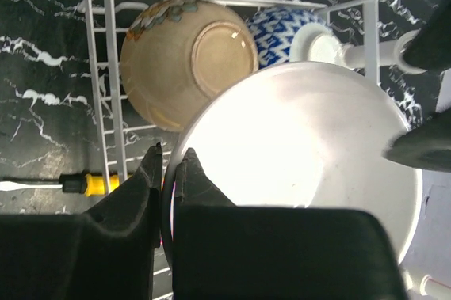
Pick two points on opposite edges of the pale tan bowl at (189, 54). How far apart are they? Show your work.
Real span ≈ 10.4 cm
Opposite edges: (128, 98), (234, 13)
Span in the image = √((234 − 128)² + (98 − 13)²) = 136 px
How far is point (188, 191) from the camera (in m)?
0.093
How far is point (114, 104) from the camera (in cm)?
23.4
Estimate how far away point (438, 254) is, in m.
0.563
